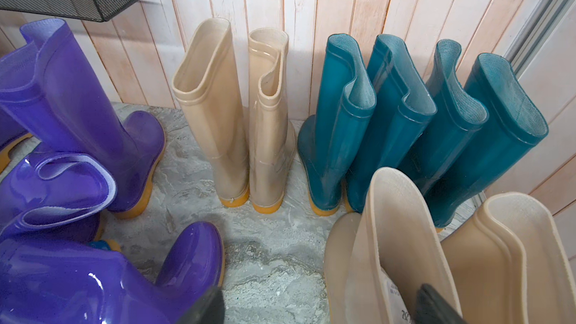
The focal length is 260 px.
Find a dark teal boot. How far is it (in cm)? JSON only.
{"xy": [342, 100], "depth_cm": 31.3}
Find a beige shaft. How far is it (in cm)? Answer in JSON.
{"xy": [206, 77], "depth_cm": 29.7}
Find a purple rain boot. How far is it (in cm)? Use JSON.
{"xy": [41, 82], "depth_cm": 27.7}
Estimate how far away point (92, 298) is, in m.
0.262
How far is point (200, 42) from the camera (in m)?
0.352
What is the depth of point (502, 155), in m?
0.316
